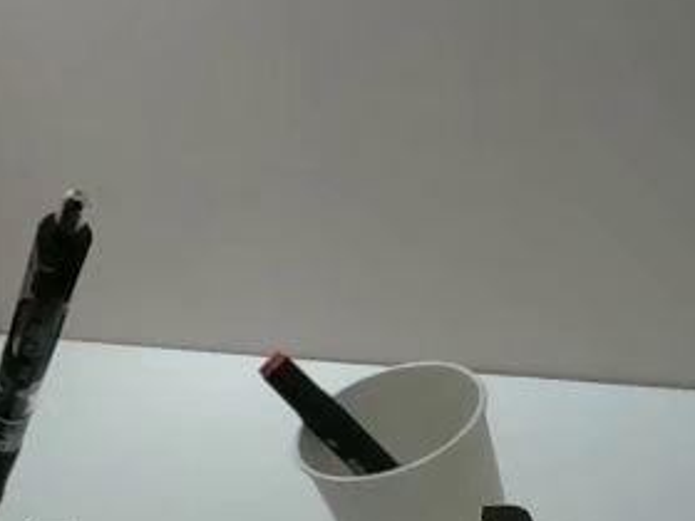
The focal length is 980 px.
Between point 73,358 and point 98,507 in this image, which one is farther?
point 73,358

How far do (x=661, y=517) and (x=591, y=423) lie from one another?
0.09 m

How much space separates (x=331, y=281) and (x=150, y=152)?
0.538 ft

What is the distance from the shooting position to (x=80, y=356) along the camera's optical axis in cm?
85.5

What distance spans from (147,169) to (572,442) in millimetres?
356

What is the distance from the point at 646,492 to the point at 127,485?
13.92 inches

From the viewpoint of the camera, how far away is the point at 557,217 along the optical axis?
0.56 m

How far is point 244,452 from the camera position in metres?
0.67

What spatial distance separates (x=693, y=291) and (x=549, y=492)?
135 millimetres

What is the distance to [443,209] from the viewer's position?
59.1 centimetres

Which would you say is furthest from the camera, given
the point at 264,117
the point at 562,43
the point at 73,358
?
the point at 73,358

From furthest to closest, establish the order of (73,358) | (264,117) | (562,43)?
(73,358) → (264,117) → (562,43)

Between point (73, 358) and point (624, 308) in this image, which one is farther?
point (73, 358)

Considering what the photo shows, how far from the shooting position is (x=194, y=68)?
63.5 cm

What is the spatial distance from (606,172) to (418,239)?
0.437 feet

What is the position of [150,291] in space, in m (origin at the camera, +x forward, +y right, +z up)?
(0.800, -0.164, -0.026)

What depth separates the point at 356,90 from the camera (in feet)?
1.89

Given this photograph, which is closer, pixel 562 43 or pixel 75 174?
pixel 562 43

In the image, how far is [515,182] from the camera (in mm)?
555

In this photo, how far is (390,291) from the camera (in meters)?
0.66

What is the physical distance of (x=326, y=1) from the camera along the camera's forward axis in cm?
55.3

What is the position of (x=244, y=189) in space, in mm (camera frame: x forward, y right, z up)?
(673, -72, 49)

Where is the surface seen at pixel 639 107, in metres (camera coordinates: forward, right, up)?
(0.502, 0.145, 0.077)
